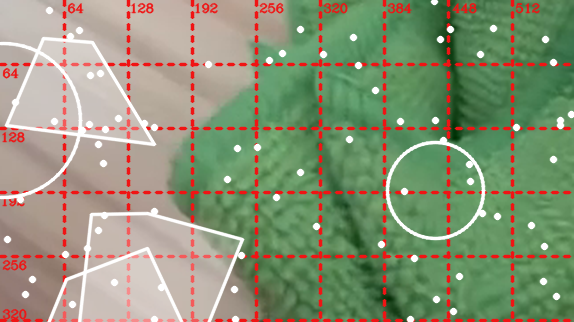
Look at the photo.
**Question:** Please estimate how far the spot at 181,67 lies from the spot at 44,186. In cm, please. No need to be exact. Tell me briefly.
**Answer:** approx 5 centimetres

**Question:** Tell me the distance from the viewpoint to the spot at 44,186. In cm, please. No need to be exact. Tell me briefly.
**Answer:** It's 17 centimetres away.

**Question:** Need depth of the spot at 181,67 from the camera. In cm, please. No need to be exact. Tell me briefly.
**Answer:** 16 centimetres from the camera.

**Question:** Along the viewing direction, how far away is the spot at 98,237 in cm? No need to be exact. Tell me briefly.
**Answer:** Roughly 17 centimetres from the viewpoint.

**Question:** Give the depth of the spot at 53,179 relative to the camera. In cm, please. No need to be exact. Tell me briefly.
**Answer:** Depth: 17 centimetres.

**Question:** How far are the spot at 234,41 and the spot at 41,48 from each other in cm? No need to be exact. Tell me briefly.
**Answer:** Roughly 5 centimetres.

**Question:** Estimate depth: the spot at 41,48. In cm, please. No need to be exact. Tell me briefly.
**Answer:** The spot at 41,48 sits about 17 centimetres away.

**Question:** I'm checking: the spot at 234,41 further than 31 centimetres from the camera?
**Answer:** nope

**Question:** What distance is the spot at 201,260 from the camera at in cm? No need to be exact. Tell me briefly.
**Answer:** I'd estimate 16 centimetres.

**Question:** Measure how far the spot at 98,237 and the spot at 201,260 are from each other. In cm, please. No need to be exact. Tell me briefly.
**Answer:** It comes to 3 centimetres.

